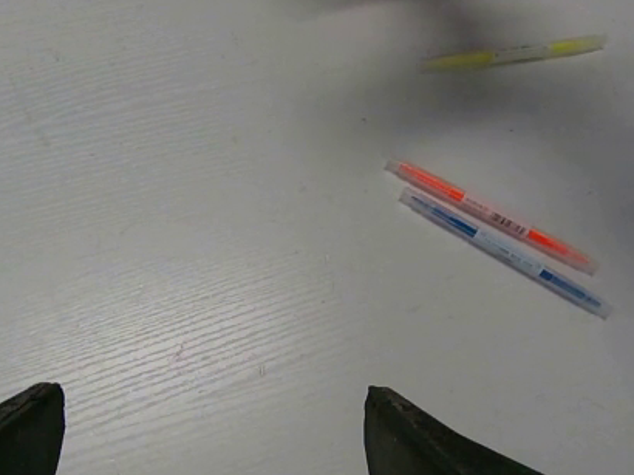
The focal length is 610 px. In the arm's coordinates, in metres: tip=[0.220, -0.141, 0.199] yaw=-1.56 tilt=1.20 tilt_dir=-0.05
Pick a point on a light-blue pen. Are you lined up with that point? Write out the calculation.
Light-blue pen: pixel (486, 240)
Spot straight below the gripper: (168, 469)
Offset right in the picture ≈ 0.197 m
Offset up in the picture ≈ 0.146 m
Picture right, in the arm's axes = (cos(yaw), sin(yaw)) = (cos(-1.56), sin(-1.56)) = (0.011, -1.000)
Picture up, in the arm's axes = (-sin(yaw), cos(yaw)) = (1.000, 0.011)
Move = offset right · picture right + offset up · picture up = 0.197 · (0.011, -1.000) + 0.146 · (1.000, 0.011) = (0.148, -0.195) m
Goal = tip + move = (0.220, -0.141) + (0.148, -0.195) = (0.368, -0.336) m
Distance to move = √(0.148² + (-0.195)²) = 0.245 m
Lined up (within 0.02 m)? 0.245 ≥ 0.02, so no
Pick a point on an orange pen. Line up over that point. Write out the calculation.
Orange pen: pixel (551, 246)
Spot straight below the gripper: (168, 469)
Offset right in the picture ≈ 0.242 m
Offset up in the picture ≈ 0.144 m
Picture right, in the arm's axes = (cos(yaw), sin(yaw)) = (cos(-1.56), sin(-1.56)) = (0.011, -1.000)
Picture up, in the arm's axes = (-sin(yaw), cos(yaw)) = (1.000, 0.011)
Move = offset right · picture right + offset up · picture up = 0.242 · (0.011, -1.000) + 0.144 · (1.000, 0.011) = (0.147, -0.240) m
Goal = tip + move = (0.220, -0.141) + (0.147, -0.240) = (0.367, -0.381) m
Distance to move = √(0.147² + (-0.240)²) = 0.281 m
Lined up before the move (within 0.02 m)? 0.281 ≥ 0.02, so no
